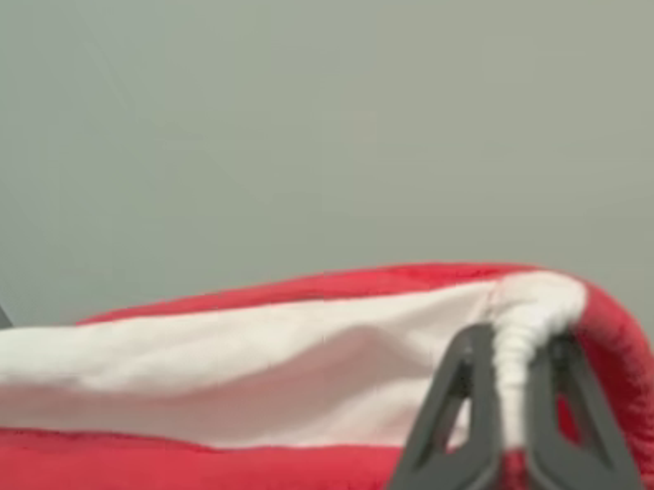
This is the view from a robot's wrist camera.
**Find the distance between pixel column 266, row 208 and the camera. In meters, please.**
0.797 meters

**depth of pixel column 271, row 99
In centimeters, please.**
72.9 centimeters

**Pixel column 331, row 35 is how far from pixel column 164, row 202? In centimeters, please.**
28.6 centimeters

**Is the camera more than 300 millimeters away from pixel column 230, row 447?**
no

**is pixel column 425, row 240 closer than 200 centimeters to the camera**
yes

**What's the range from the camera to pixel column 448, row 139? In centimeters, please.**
65.7 centimeters

